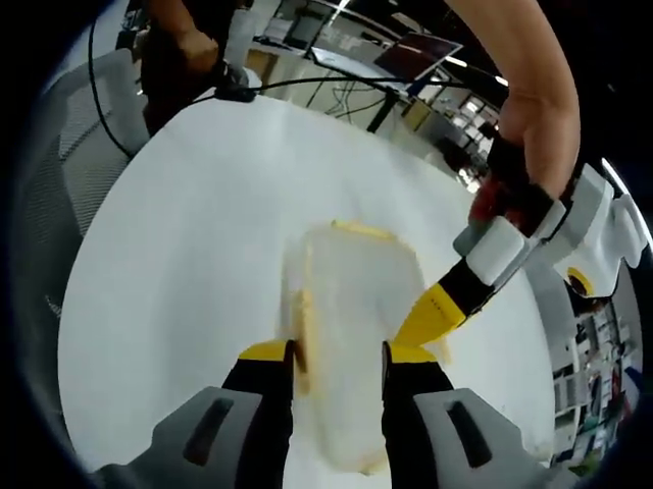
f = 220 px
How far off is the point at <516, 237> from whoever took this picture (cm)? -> approx. 7.4 cm
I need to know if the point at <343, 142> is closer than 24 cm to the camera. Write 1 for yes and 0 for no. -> 0
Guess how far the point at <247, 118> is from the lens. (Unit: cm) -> approx. 32.9 cm
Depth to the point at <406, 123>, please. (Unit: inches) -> approx. 172.6 in
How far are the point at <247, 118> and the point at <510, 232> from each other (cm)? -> approx. 42.6 cm
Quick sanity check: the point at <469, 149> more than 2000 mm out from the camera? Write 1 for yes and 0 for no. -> 1
